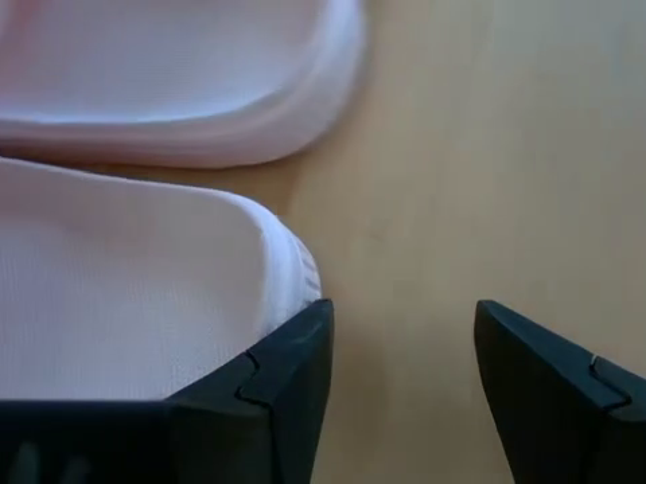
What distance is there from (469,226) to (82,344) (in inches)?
4.44

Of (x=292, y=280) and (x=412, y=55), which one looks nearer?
(x=292, y=280)

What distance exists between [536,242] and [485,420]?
0.047m

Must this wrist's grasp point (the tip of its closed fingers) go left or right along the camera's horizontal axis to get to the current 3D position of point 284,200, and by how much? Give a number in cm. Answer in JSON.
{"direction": "left", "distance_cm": 3.3}

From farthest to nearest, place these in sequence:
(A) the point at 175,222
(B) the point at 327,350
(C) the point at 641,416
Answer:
(A) the point at 175,222 → (B) the point at 327,350 → (C) the point at 641,416

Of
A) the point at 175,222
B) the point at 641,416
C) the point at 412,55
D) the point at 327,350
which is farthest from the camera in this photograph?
the point at 412,55

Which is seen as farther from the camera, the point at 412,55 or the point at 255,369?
the point at 412,55

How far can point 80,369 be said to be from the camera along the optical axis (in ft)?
0.415

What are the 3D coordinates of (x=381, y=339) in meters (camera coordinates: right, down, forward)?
(0.016, 0.026, 0.114)

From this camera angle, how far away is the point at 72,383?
0.414 ft

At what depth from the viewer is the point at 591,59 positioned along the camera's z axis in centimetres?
12.5

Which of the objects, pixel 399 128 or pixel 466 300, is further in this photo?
pixel 399 128

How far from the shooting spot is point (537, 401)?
0.071m

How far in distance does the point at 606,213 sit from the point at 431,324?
55 mm

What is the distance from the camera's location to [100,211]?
0.443ft

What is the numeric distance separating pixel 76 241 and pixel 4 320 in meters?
0.031

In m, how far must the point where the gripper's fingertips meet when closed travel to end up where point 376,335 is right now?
0.011

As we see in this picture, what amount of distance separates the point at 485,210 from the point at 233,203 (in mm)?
68

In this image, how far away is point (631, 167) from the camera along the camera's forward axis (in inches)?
4.34

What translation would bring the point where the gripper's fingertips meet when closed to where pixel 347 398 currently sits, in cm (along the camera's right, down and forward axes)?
(-1.5, 2.0, 0.4)

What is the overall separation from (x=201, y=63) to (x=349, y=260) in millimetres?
80

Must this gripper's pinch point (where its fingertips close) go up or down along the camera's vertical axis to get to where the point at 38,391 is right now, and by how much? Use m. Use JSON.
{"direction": "down", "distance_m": 0.022}

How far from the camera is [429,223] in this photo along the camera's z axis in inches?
4.79

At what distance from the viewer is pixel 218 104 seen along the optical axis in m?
0.134

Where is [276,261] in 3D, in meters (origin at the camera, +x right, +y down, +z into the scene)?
(-0.011, 0.005, 0.108)

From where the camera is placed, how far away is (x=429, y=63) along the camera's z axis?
14.2 centimetres

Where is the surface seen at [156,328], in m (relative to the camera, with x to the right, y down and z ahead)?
(-0.044, 0.023, 0.121)
